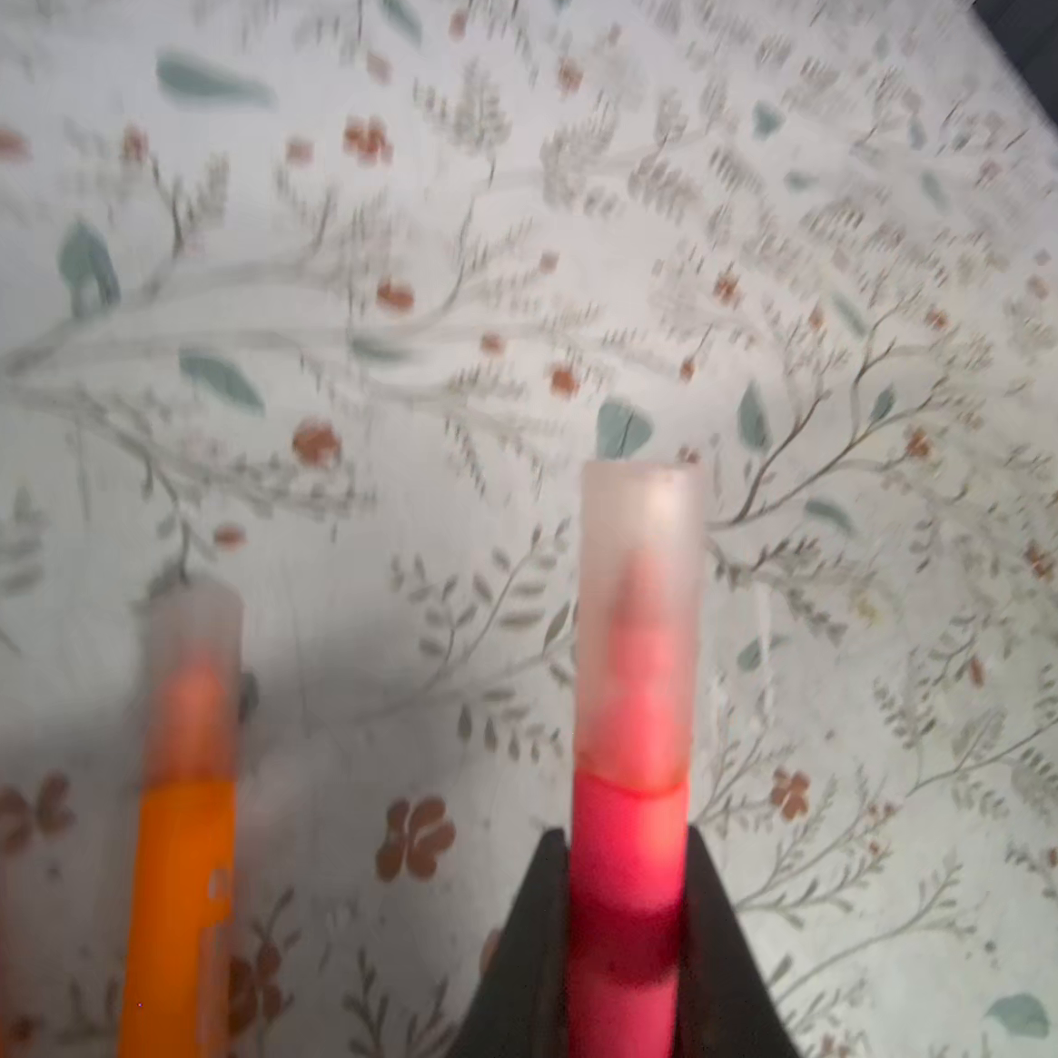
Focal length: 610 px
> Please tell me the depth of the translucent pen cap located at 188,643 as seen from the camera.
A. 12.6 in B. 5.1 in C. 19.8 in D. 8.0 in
B
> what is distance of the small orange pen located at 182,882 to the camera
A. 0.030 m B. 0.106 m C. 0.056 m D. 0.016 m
B
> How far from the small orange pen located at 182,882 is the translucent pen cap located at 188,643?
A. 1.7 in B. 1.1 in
A
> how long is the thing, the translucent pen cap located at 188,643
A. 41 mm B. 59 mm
A
